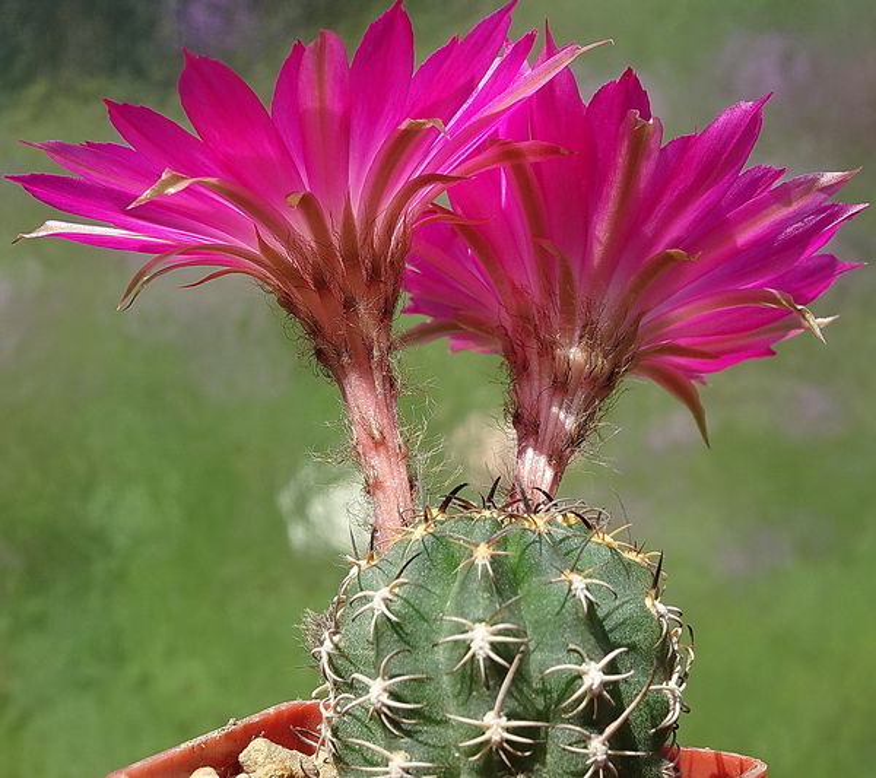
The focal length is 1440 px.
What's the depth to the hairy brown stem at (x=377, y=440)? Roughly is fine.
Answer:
176 mm
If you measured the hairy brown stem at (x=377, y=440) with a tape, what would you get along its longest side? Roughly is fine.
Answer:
24 mm
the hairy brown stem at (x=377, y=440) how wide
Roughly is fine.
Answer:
6 mm
